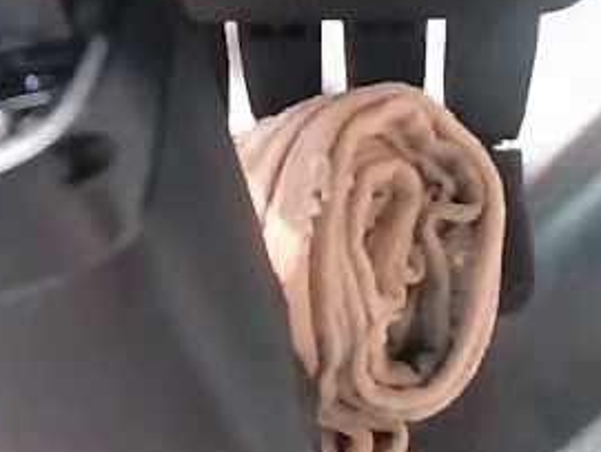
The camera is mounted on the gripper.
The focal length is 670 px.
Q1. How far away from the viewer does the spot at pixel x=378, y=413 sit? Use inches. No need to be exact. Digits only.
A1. 4

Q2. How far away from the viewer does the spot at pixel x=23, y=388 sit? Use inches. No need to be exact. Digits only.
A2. 3

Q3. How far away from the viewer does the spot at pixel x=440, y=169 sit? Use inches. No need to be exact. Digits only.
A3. 4

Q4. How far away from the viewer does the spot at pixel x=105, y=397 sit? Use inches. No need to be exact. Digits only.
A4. 3

